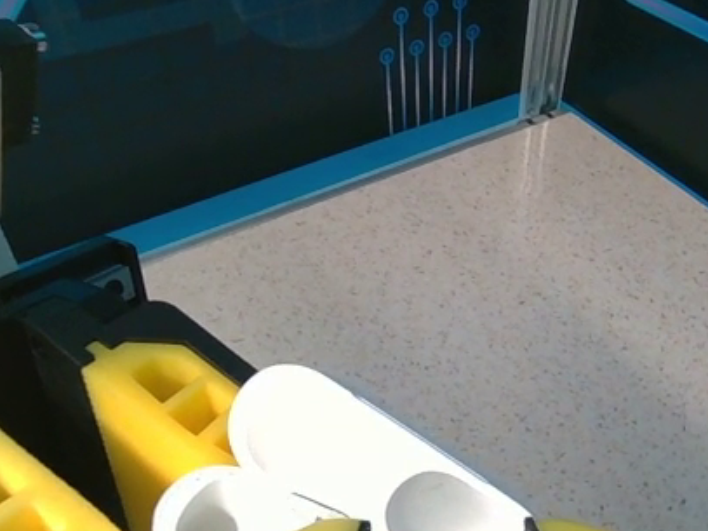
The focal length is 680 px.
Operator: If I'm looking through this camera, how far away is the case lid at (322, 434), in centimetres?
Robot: Roughly 11.4 cm
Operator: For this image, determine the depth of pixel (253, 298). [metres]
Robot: Roughly 0.612 m
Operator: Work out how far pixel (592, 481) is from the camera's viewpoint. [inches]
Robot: Roughly 17.9 in
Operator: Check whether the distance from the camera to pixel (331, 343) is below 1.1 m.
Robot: Yes
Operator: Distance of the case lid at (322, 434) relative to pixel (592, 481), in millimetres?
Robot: Roughly 400 mm
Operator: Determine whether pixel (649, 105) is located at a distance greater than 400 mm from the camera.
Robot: Yes
